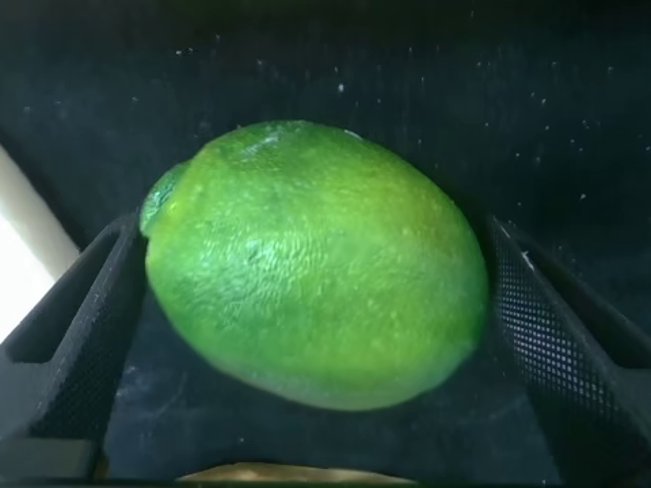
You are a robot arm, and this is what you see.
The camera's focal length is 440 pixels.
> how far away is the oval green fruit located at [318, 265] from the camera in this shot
82mm
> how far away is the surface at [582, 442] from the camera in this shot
84mm
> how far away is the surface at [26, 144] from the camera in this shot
126mm
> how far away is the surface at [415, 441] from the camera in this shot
167mm
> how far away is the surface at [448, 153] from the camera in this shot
131mm
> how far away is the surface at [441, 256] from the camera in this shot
90mm
